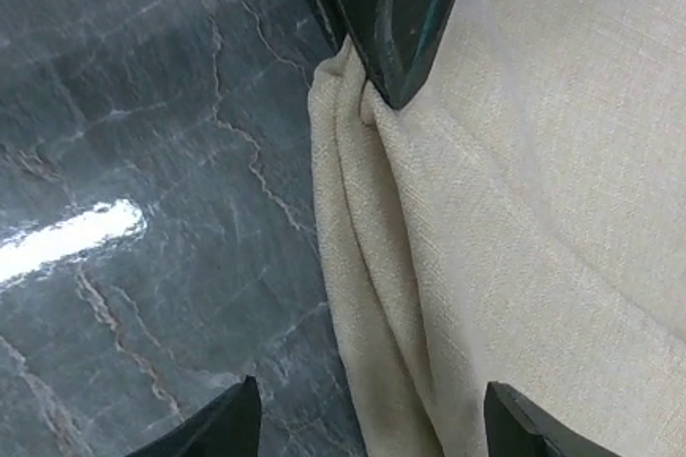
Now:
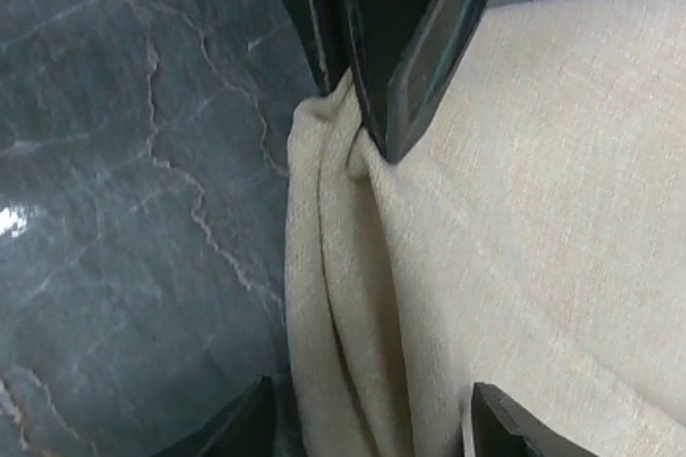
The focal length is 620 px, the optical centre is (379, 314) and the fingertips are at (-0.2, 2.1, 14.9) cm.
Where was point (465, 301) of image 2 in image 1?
[477, 233]
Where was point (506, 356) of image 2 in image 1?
[524, 286]
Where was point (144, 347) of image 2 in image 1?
[211, 274]
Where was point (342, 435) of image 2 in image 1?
[374, 350]
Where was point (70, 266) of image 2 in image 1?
[153, 208]
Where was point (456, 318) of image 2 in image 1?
[466, 247]
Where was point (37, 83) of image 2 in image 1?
[127, 63]
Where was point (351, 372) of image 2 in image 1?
[378, 292]
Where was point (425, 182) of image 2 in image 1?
[435, 127]
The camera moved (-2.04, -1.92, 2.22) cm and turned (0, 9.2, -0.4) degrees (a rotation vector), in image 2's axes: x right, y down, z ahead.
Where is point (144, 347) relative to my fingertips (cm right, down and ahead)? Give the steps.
Same point in image 1: (211, 274)
Lens distortion: small
Corrected for the turn = (211, 274) rotated by (0, -9.2, 0.4) degrees = (99, 270)
Shift in y = 270 − 347 = -77 px
Pixels from centre = 270 − 314 = -44 px
Depth = (focal length × move down − pixels from centre × move ahead) ÷ shift = (620 × (-1.92) − (-44) × 2.22) ÷ (-77) = (-1190.4 − (-97.68)) ÷ (-77) = -1092.72 ÷ (-77) = 14.2 cm
Right of the camera = (x − centre x) × depth ÷ focal length = (144 − 379) × 14.2 ÷ 620 = -5.4 cm
Down from the camera = (y − centre y) × depth ÷ focal length = (347 − 314) × 14.2 ÷ 620 = 0.8 cm
From the fingertips = (right, down, depth) − fingertips = (-5.4, 0.8, 14.2) − (-0.2, 2.1, 14.9) = (-5.2, -1.3, -0.7) cm
If I closed now, would that point be between the fingertips? no
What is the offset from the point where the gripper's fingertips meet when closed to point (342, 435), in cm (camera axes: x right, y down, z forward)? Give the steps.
Same point in image 1: (374, 350)
Lens distortion: small
Corrected for the turn = (374, 350) rotated by (0, -9.2, 0.4) degrees = (273, 350)
Shift in y = 350 − 435 = -85 px
Pixels from centre = 350 − 314 = 36 px
Depth = (focal length × move down − pixels from centre × move ahead) ÷ shift = (620 × (-1.92) − 36 × 2.22) ÷ (-85) = (-1190.4 − 79.92) ÷ (-85) = -1270.32 ÷ (-85) = 14.9 cm
Right of the camera = (x − centre x) × depth ÷ focal length = (342 − 379) × 14.9 ÷ 620 = -0.9 cm
Down from the camera = (y − centre y) × depth ÷ focal length = (435 − 314) × 14.9 ÷ 620 = 2.9 cm
From the fingertips = (right, down, depth) − fingertips = (-0.9, 2.9, 14.9) − (-0.2, 2.1, 14.9) = (-0.7, 0.8, 0.0) cm
If I closed now, would that point be between the fingertips? yes
